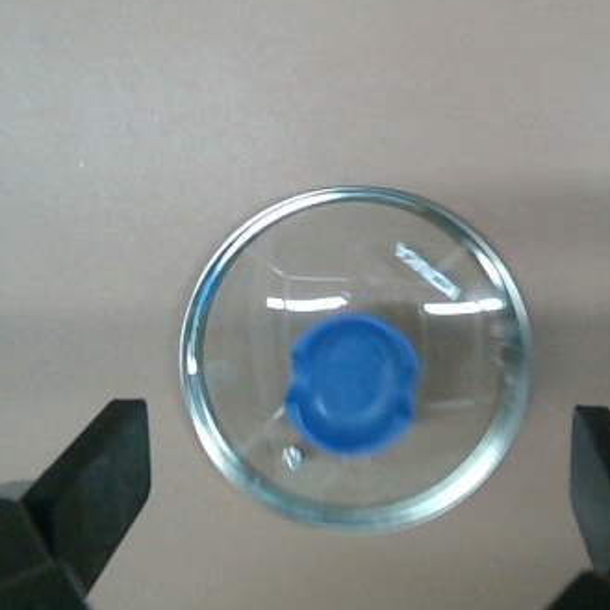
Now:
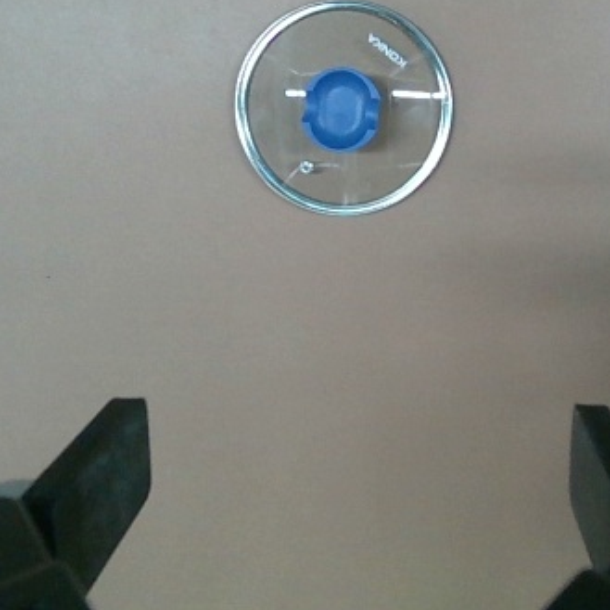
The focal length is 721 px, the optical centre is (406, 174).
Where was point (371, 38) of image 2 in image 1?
[401, 250]
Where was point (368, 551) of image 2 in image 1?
out of view
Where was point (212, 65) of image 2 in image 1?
[148, 286]
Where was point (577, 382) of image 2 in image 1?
out of view
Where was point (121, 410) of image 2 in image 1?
on the gripper
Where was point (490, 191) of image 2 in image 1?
hidden
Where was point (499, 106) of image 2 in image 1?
[602, 351]
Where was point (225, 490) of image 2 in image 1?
out of view
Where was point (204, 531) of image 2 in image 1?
out of view
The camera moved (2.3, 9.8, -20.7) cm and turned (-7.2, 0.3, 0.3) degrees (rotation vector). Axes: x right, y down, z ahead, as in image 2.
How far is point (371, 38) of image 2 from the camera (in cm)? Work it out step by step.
Same point in image 1: (401, 250)
Lens distortion: small
With the camera's turn undone = (401, 250) rotated by (7.2, -0.3, -0.3) degrees = (397, 159)
Parallax in y = 159 - 38 = 121 px
Pixels from centre = 159 - 174 = -15 px
Depth = (focal length × move down - pixels from centre × move ahead) / parallax = (721 × 9.8 - (-15) × (-20.7)) / 121 = (7065.8 - 310.5) / 121 = 6755.3 / 121 = 55.8 cm
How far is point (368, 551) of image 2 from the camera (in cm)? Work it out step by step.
Same point in image 1: out of view, so can't triangulate
Depth ≈ 62.6 cm
